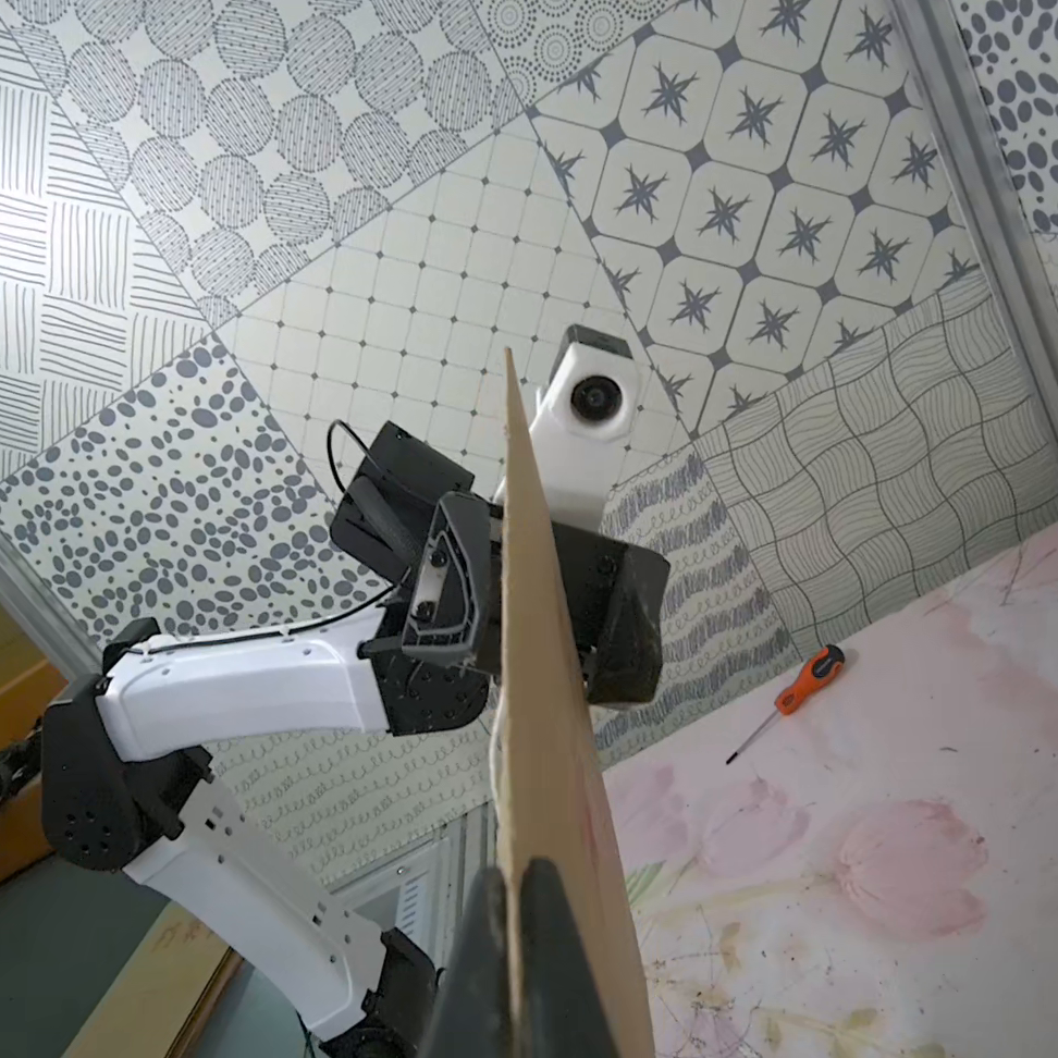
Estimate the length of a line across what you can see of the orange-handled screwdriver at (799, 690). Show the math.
Real size ~ 15.5 cm
Edge pixels: (727, 763), (840, 650)
Size in the image = sqrt((840 - 727)**2 + (763 - 650)**2) = 160 px
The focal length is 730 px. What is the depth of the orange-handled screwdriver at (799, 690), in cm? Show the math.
Depth = focal length * real size / size in the image = 730 * 15.5 / 160 = 70.7 cm
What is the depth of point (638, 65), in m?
0.646
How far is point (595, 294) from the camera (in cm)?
70.5
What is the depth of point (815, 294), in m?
0.710
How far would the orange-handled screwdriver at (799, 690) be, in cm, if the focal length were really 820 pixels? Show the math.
Depth = focal length * real size / size in the image = 820 * 15.5 / 160 = 79.4 cm
